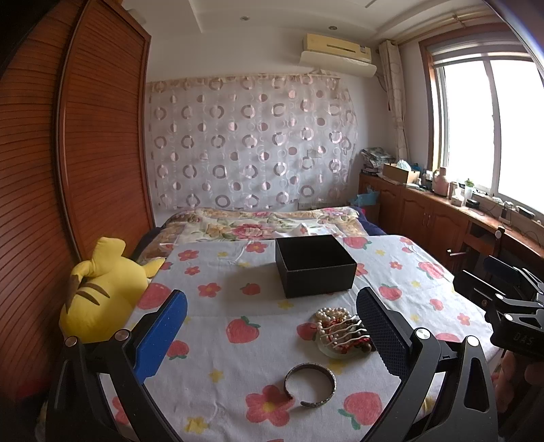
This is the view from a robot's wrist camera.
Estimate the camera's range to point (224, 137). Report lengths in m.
That's 1.97 m.
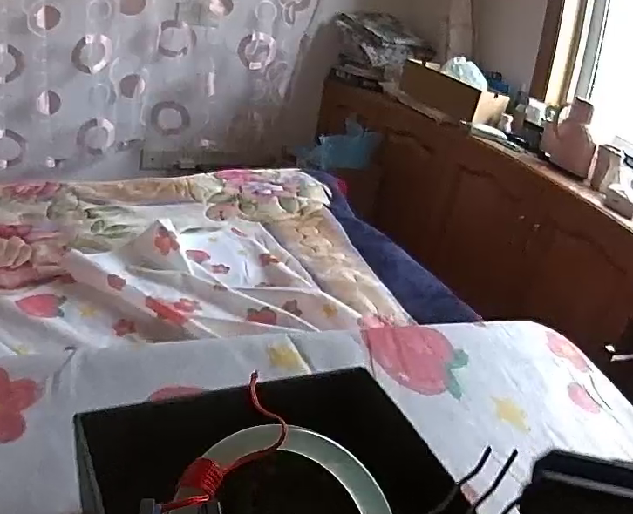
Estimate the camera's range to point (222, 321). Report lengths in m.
That's 0.78 m.
